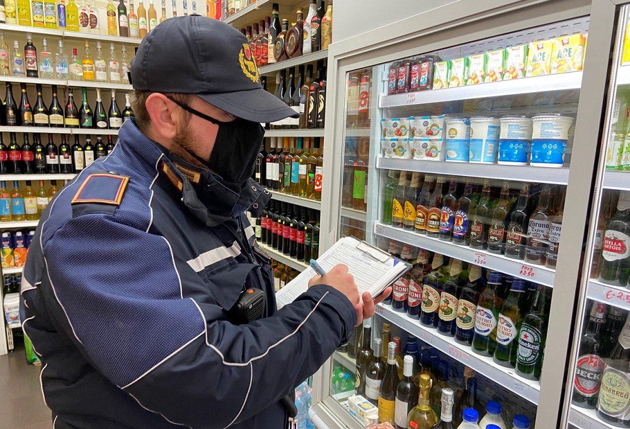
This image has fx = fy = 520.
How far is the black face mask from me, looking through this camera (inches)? Estimated at 27.7 inches.
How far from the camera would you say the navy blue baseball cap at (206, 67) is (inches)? Roughly 25.6 inches.
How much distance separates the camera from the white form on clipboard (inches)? Around 34.3 inches.
